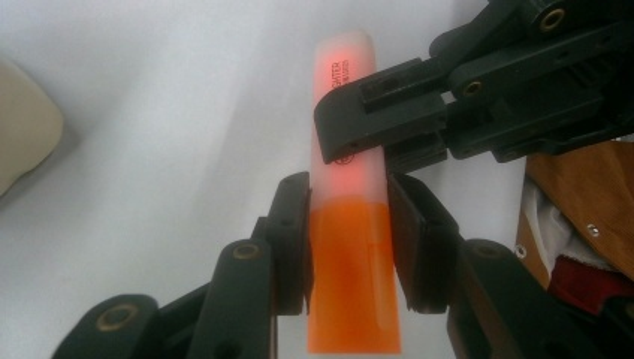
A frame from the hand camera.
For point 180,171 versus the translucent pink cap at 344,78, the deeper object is point 180,171.
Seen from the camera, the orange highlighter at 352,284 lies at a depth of 0.077m.
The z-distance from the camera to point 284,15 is 0.193m.
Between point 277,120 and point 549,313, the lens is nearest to point 549,313.
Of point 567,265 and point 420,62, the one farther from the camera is point 567,265.
